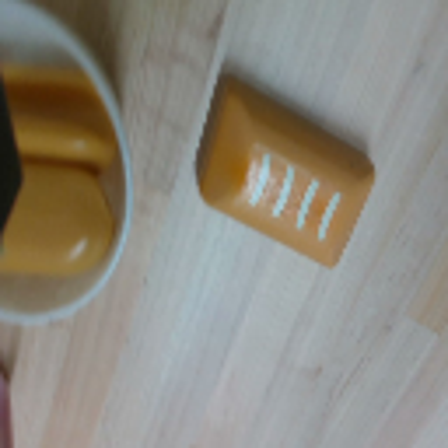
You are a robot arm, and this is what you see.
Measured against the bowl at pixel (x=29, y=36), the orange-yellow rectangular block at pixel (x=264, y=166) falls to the right in the image.
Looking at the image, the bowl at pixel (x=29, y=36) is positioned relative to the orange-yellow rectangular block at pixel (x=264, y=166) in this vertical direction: up.
